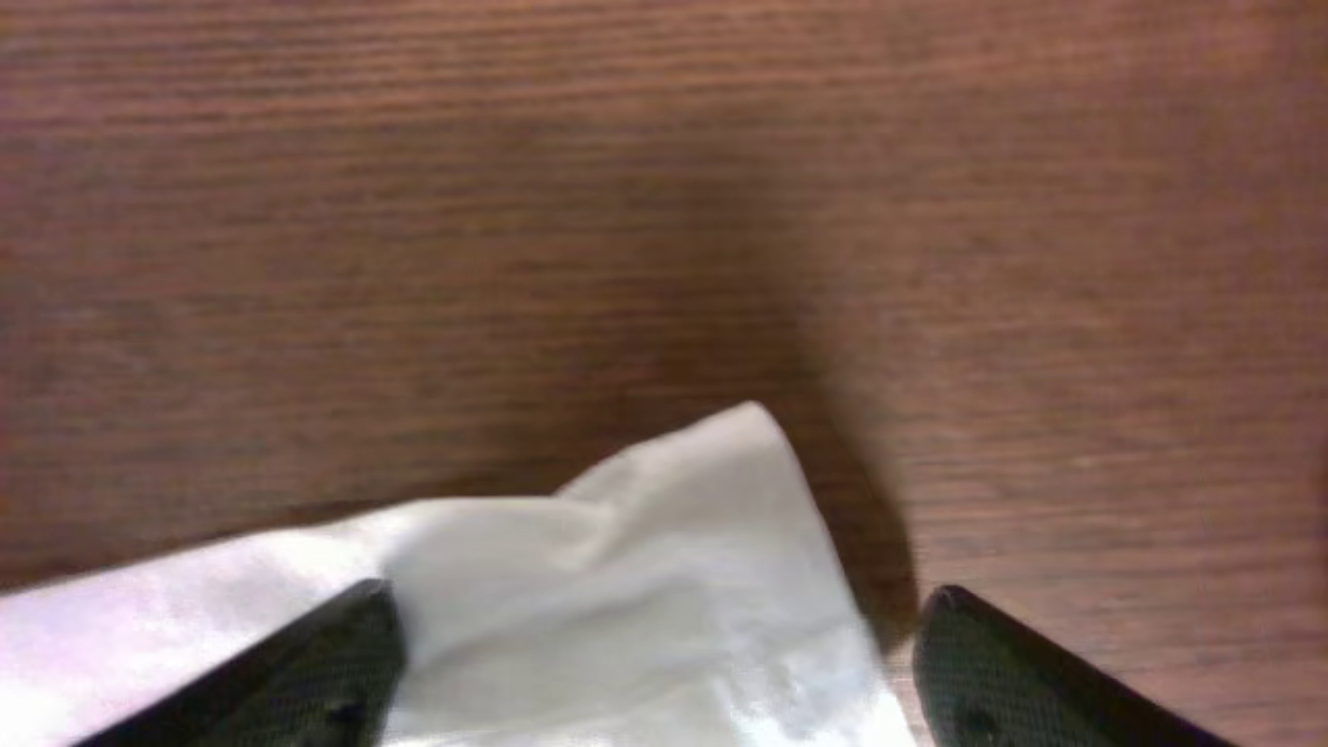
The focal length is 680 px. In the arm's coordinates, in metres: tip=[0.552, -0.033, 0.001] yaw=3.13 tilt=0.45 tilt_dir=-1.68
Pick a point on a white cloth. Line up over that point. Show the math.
White cloth: pixel (629, 613)
Spot straight below the gripper: (655, 606)
Offset right in the picture ≈ -0.004 m
Offset up in the picture ≈ -0.001 m
Picture right, in the arm's axes = (cos(yaw), sin(yaw)) = (cos(3.13), sin(3.13)) = (-1.000, 0.012)
Picture up, in the arm's axes = (-sin(yaw), cos(yaw)) = (-0.012, -1.000)
Move = offset right * picture right + offset up * picture up = -0.004 * (-1.000, 0.012) + (-0.001) * (-0.012, -1.000) = (0.004, 0.001) m
New position = tip + move = (0.552, -0.033) + (0.004, 0.001) = (0.556, -0.032) m
Length of the move = sqrt(0.004^2 + 0.001^2) = 0.004 m
Lined up before the move (within 0.02 m)? 0.004 < 0.02, so yes
